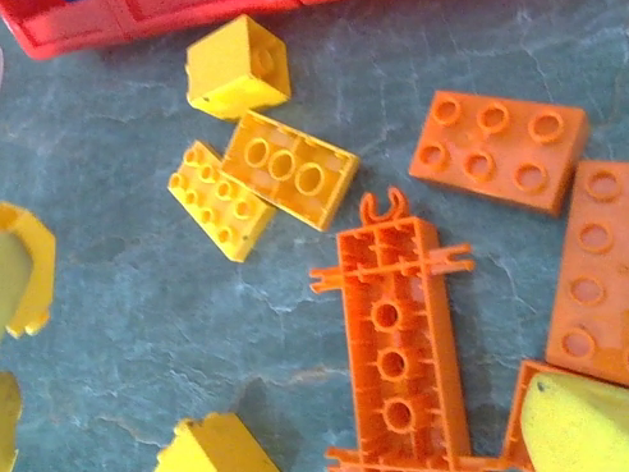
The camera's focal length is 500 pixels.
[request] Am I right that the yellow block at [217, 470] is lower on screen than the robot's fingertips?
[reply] Yep.
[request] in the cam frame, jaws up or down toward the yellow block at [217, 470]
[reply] down
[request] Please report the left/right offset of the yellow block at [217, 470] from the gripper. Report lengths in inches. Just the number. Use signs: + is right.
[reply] -0.8
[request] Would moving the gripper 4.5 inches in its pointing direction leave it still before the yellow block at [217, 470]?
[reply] Nope.
